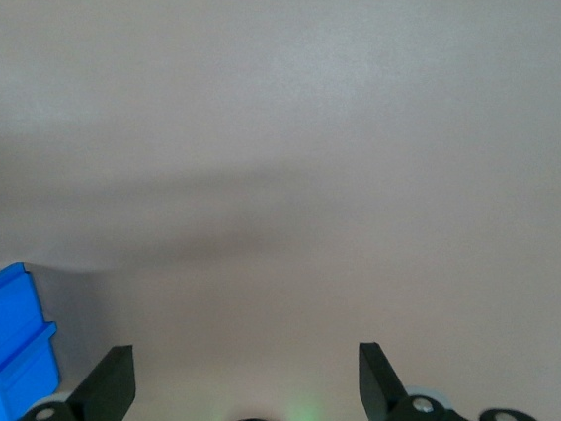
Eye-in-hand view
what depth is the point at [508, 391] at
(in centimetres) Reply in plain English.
The distance between the lens and the point at [508, 391] is 68.1 centimetres.
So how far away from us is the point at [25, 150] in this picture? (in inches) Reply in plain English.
The distance between the lens and the point at [25, 150] is 23.0 inches.
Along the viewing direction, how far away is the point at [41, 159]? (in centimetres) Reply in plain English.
From the viewpoint of this photo, the point at [41, 159] is 58.7 centimetres away.
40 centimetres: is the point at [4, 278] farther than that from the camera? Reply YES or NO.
YES.
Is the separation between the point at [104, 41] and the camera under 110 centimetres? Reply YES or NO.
YES.
